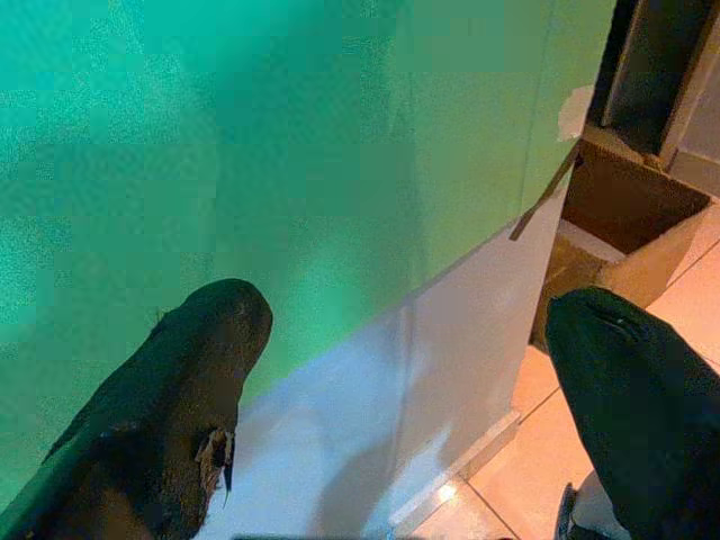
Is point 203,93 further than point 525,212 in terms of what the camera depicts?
No

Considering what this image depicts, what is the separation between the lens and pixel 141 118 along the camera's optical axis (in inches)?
6.97

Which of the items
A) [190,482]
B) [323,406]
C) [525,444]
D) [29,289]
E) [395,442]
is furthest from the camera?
[525,444]

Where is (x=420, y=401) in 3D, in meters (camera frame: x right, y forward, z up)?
(0.062, 0.511, -0.146)

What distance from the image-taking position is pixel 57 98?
15.7 centimetres

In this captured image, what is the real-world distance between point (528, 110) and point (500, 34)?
0.252 feet

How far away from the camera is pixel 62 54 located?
15.2 centimetres

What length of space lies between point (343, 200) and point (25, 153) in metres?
0.151

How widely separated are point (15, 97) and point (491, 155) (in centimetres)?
28.2

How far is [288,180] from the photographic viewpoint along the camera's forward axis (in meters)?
0.235

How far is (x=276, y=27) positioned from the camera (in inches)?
7.53

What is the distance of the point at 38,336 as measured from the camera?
19.6 cm

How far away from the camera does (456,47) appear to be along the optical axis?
0.258 meters

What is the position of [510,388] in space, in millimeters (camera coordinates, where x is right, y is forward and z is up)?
(237, 745, -194)

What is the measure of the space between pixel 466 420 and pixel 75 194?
0.631 meters

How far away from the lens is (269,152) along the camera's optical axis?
8.66 inches

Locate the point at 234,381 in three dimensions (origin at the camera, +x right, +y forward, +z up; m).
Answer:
(-0.023, 0.082, -0.020)

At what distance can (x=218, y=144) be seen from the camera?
202 mm

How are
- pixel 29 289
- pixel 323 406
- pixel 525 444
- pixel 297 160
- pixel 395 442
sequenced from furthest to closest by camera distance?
pixel 525 444
pixel 395 442
pixel 323 406
pixel 297 160
pixel 29 289

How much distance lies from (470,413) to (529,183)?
1.333ft

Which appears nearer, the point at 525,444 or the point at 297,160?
the point at 297,160

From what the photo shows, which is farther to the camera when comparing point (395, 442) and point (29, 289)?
point (395, 442)

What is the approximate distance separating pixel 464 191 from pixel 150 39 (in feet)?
0.764
